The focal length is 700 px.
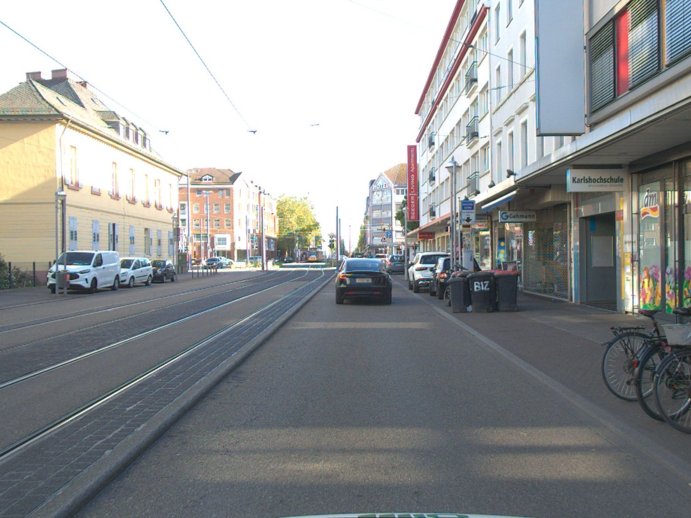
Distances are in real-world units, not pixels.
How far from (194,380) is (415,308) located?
1258 cm

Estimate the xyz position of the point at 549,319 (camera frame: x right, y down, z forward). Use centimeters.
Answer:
(467, 133, 1581)

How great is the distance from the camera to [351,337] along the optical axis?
13071 mm

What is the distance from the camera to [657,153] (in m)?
14.3

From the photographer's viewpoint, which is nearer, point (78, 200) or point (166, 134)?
point (166, 134)

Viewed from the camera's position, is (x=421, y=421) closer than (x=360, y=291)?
Yes

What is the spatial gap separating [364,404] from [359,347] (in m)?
4.43

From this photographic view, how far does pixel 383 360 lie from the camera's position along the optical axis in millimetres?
10350

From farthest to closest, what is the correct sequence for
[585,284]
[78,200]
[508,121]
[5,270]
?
[78,200], [5,270], [508,121], [585,284]

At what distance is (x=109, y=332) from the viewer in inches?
546

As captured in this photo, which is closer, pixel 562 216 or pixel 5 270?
pixel 562 216

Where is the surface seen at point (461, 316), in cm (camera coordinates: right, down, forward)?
(294, 138, 1750)

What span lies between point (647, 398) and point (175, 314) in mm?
13757

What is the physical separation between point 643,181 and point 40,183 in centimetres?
3347

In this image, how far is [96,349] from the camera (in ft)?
36.9

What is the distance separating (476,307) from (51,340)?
1081cm

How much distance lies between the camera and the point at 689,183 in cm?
1617

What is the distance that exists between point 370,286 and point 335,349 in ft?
34.3

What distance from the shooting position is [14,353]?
10858 mm

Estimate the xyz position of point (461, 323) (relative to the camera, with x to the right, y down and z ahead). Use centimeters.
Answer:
(268, 140, 1593)

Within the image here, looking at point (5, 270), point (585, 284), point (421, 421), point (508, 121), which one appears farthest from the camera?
point (5, 270)

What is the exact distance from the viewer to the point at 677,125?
1150 cm

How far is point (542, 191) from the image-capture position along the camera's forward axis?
71.6 feet
